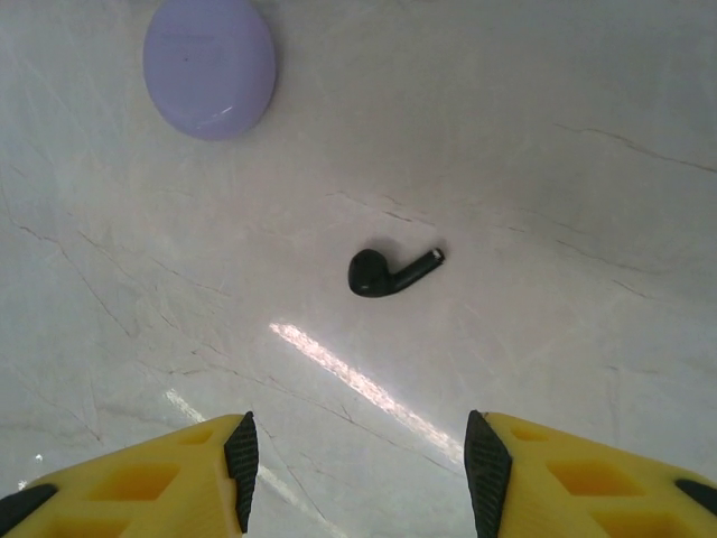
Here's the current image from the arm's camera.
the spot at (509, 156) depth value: 13.2 centimetres.
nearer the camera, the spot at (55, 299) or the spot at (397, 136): The spot at (397, 136).
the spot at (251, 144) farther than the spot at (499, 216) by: 2.8 centimetres.
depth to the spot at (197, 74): 14.5 centimetres.
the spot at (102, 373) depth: 21.8 centimetres.
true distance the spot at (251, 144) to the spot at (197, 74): 2.9 centimetres.
